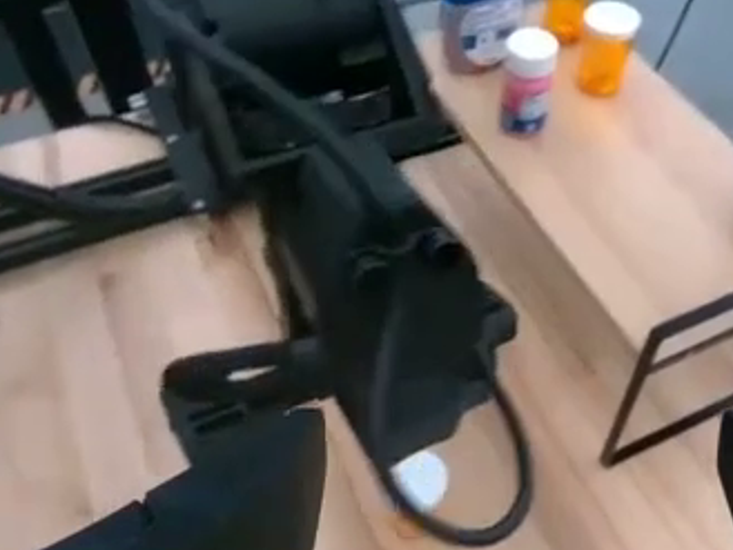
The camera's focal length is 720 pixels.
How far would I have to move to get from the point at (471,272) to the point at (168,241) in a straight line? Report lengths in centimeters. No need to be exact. My estimate is 55 centimetres.
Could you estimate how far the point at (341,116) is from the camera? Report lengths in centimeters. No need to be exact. Somewhere near 27 centimetres.
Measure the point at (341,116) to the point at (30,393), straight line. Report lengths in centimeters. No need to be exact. My estimate is 48 centimetres.
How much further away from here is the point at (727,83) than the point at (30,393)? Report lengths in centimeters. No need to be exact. Approximately 157 centimetres.
